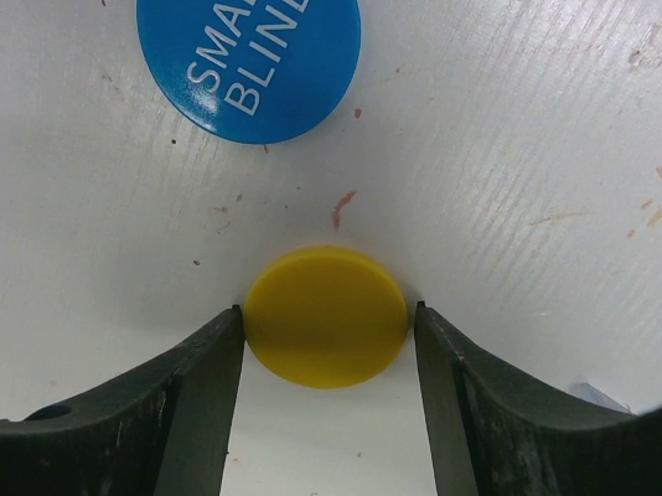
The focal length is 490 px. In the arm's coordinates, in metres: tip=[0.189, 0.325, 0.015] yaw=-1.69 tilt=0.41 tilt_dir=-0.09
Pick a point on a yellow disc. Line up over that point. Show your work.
Yellow disc: at (325, 310)
Going straight down, the gripper lands at: (329, 321)
Error right in the image ~ 0.000 m
Error up in the image ~ 0.007 m
Image right, in the arm's axes = (cos(yaw), sin(yaw)) = (cos(-1.69), sin(-1.69)) = (-0.119, -0.993)
Image up, in the arm's axes = (-sin(yaw), cos(yaw)) = (0.993, -0.119)
Move = error right * image right + error up * image up = 0.000 * (-0.119, -0.993) + 0.007 * (0.993, -0.119) = (0.007, -0.001) m
Goal = tip + move = (0.189, 0.325) + (0.007, -0.001) = (0.196, 0.324) m
Distance to move = sqrt(0.007**2 + (-0.001)**2) = 0.007 m
Lined up before moving (within 0.02 m)? 0.007 < 0.02, so yes
